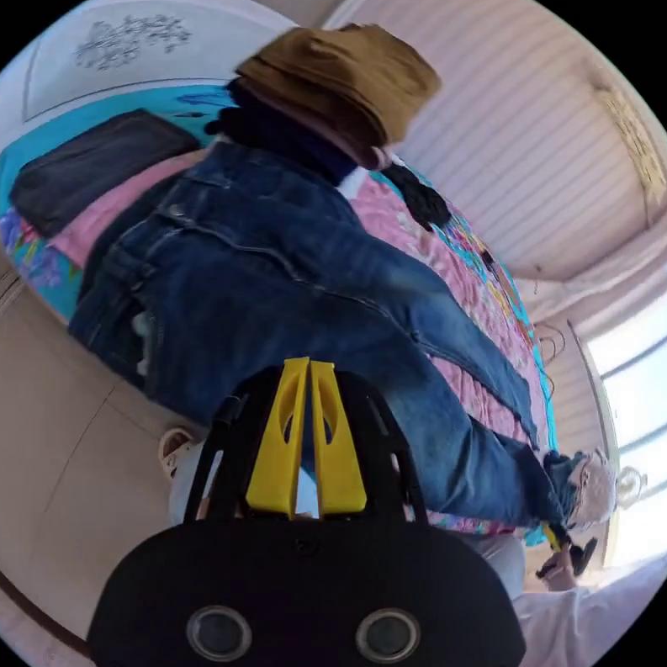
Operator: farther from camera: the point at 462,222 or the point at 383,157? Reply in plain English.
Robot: Of the two, the point at 462,222 and the point at 383,157, the farther is the point at 462,222.
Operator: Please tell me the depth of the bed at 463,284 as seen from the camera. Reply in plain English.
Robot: Measured from the camera, the bed at 463,284 is 0.667 meters away.
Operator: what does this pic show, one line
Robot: A wrist-style camera view of a yellow-fingered gripper over clothing laid out on a bed, with folded garments behind it.
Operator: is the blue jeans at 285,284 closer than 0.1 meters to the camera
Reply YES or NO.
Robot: NO.
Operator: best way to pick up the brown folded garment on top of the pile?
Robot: Support it from underneath and keep it level so it stays folded.
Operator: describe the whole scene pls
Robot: A pair of blue jeans is spread out on a bed with a pink and turquoise floral cover, and stacks of folded clothes sit beyond it. A black gripper with yellow fingers is in the foreground, and a second yellow-tipped tool is held near the jeans' leg ends. There's tiled floor on the left and a bright window on the right.
